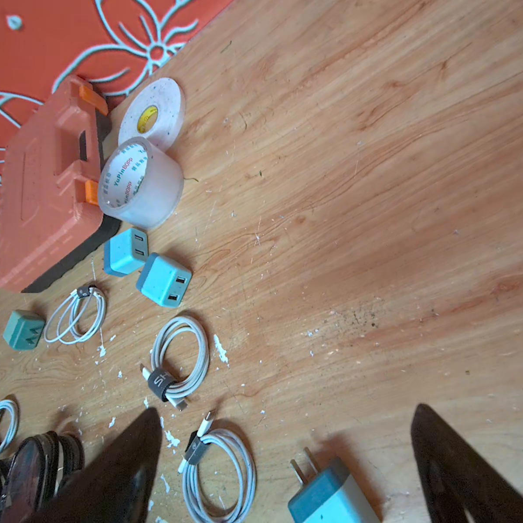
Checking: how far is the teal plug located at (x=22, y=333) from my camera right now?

39.8 cm

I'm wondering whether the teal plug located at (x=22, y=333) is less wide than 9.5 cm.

yes

